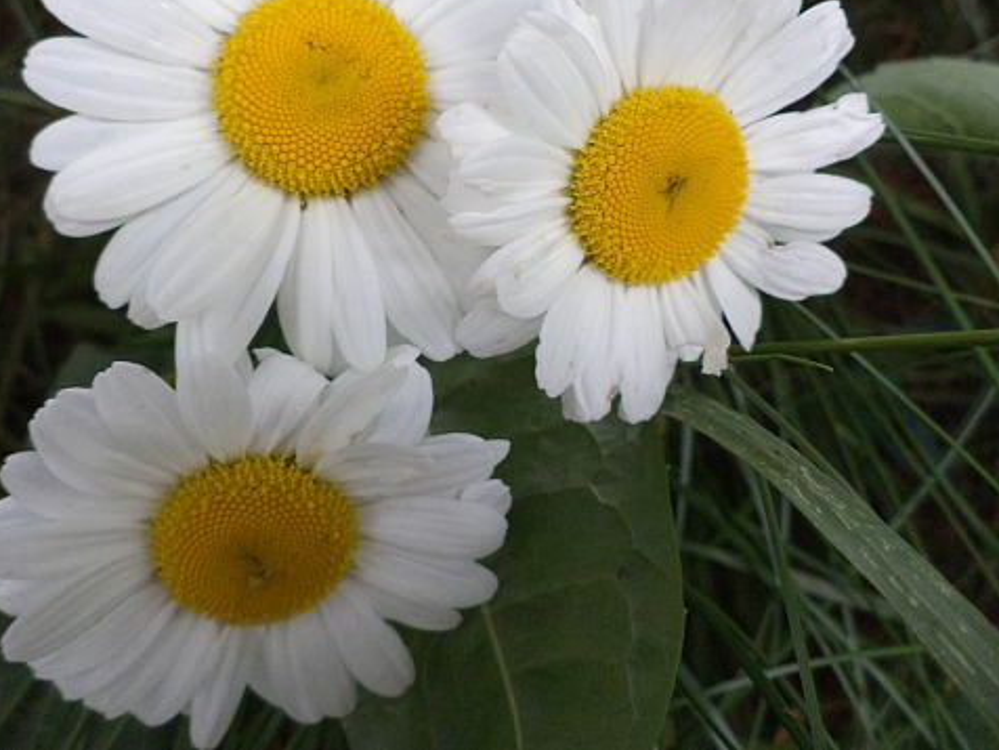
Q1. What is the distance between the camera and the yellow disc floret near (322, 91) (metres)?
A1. 0.155 metres or so.

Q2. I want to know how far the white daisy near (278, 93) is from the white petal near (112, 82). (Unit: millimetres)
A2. Roughly 14 millimetres in a straight line.

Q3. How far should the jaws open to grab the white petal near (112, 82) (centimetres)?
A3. I'd put it at 0.6 centimetres.

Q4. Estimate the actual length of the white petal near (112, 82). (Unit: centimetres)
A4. It's 1.6 centimetres long.

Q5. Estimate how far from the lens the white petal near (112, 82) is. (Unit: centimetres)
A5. Somewhere near 15.6 centimetres.

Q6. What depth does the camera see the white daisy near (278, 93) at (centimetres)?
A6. Close to 15.6 centimetres.

